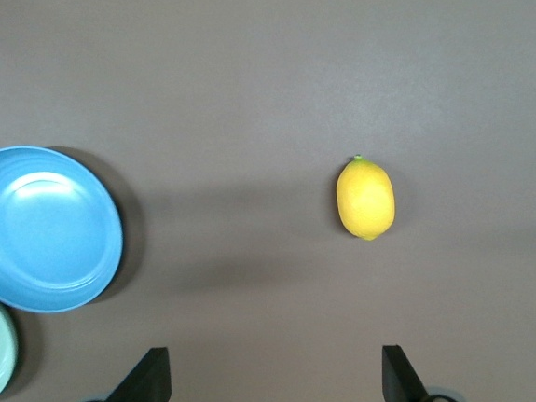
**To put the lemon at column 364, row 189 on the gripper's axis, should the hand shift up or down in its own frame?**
up

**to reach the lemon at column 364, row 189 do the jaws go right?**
yep

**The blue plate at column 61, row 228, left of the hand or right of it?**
left

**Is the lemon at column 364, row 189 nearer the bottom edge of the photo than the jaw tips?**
nope

